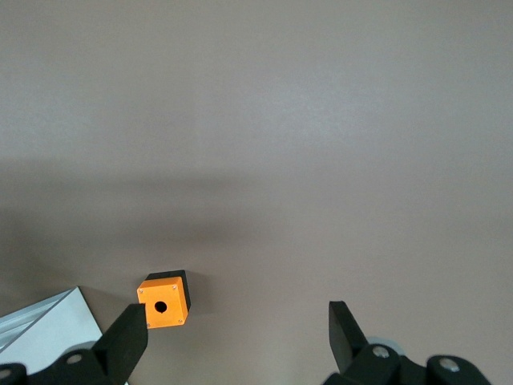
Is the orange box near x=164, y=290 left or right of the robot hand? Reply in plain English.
Hmm, left.
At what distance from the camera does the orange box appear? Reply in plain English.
The camera is 53.8 cm from the orange box.
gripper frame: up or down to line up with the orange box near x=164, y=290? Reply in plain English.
It's down in the gripper's frame.
